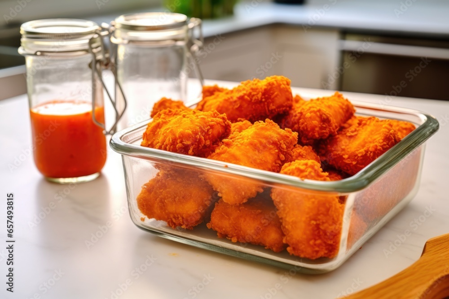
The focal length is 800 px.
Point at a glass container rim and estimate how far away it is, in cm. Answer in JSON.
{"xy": [289, 179], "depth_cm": 50.0}
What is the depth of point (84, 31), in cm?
65.9
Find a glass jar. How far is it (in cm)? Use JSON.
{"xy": [66, 97], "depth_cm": 69.1}
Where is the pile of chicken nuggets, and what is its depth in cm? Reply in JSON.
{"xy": [262, 147], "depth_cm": 54.7}
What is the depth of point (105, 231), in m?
0.60
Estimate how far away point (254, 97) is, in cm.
61.0
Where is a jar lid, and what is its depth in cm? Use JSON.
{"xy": [58, 36], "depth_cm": 65.1}
